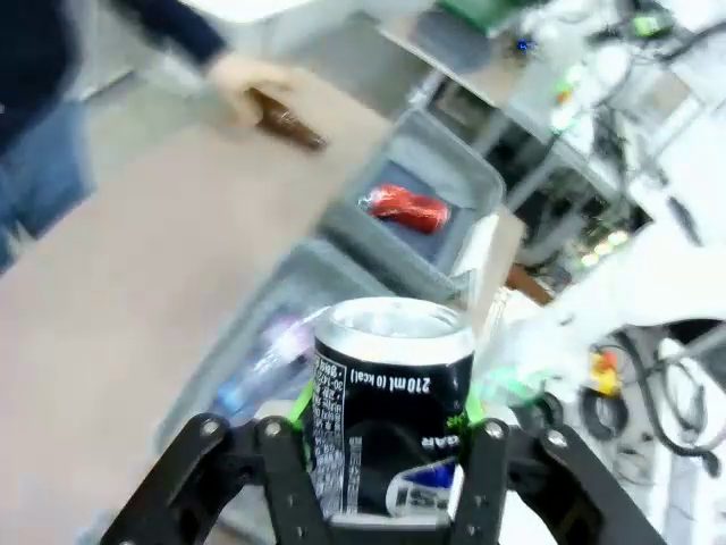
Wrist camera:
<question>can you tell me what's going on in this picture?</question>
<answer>a black gripper is holding up a drink can above a table with grey bins that have a few drink containers in them. a person off to the side has a hand on a brown bottle. the background is a cluttered, blurry workspace with cables and equipment.</answer>
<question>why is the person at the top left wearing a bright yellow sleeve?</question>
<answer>the sleeve is dark, not yellow</answer>
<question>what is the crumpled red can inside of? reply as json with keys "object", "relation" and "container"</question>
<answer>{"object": "red can", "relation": "in", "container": "grey bin"}</answer>
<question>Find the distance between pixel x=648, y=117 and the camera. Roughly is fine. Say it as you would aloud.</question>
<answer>One hundred seventy-eight centimetres</answer>
